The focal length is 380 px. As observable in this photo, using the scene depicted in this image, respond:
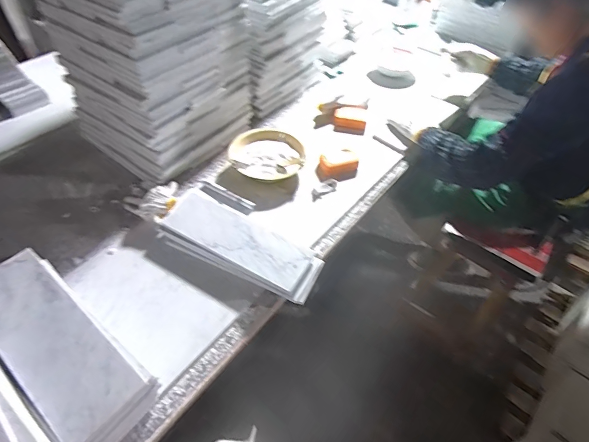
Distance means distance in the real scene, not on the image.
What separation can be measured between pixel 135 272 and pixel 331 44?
103.7 cm

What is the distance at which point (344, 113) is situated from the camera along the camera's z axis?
1097 millimetres

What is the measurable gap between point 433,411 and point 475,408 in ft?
0.51

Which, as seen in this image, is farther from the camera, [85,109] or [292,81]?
[292,81]

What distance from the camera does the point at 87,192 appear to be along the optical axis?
2.942 ft

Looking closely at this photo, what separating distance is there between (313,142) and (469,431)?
1205mm

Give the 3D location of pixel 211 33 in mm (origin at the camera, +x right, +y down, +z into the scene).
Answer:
(-184, -418, 843)

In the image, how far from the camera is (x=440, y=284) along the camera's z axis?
1.56 m

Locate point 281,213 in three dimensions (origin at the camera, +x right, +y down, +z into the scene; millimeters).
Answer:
(-30, -18, 884)

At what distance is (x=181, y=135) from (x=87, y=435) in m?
0.61

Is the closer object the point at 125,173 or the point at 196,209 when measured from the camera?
the point at 196,209

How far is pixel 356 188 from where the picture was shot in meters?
0.93

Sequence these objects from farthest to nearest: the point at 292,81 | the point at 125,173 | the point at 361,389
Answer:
1. the point at 361,389
2. the point at 292,81
3. the point at 125,173

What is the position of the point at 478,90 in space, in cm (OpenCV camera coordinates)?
(61.9, -44.1, 127.5)

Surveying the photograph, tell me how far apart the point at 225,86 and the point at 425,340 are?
1.27 metres

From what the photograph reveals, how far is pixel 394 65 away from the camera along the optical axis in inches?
54.89

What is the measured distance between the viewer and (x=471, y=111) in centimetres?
127.2

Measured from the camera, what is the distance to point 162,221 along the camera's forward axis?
31.68 inches

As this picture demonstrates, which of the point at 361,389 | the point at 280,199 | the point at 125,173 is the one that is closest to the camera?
the point at 280,199

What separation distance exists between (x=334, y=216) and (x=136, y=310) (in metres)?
0.45

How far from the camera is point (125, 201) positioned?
34.25 inches

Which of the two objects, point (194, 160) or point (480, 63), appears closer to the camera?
point (194, 160)

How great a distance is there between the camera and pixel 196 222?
2.619ft
